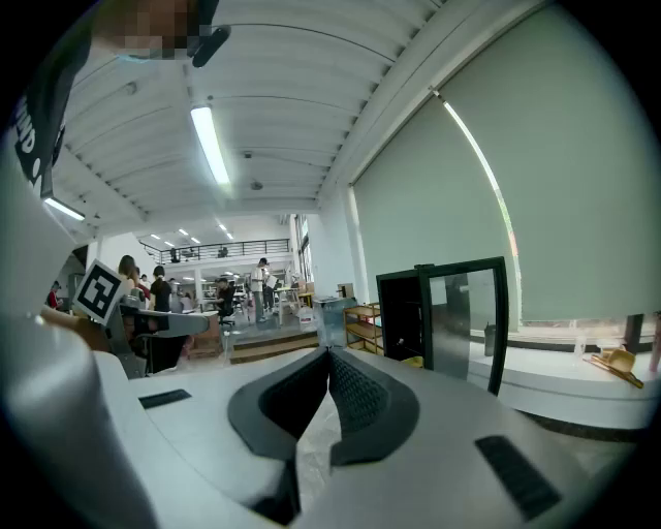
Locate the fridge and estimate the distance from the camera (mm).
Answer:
[408, 316], 937 mm

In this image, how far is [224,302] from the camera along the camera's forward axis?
10.346ft

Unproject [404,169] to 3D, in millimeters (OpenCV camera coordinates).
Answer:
(791, -1063, 1403)

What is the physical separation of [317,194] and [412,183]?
2.23 metres

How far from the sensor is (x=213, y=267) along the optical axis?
4.54 m

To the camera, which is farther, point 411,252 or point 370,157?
point 370,157

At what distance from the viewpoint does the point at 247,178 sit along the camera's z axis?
2.21m

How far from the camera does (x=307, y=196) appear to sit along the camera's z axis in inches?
125.85

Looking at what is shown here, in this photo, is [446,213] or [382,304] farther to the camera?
[446,213]

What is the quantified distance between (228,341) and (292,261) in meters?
3.34

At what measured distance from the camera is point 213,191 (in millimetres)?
2077

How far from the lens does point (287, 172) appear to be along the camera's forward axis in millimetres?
2296

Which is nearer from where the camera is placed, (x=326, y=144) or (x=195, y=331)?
(x=195, y=331)

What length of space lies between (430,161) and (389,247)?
1.01m

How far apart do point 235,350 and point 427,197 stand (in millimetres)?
3367

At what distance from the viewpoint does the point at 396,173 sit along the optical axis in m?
1.52

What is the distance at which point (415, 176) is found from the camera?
1.29 meters

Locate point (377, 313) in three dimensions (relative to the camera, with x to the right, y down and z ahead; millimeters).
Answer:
(478, 445, 1506)
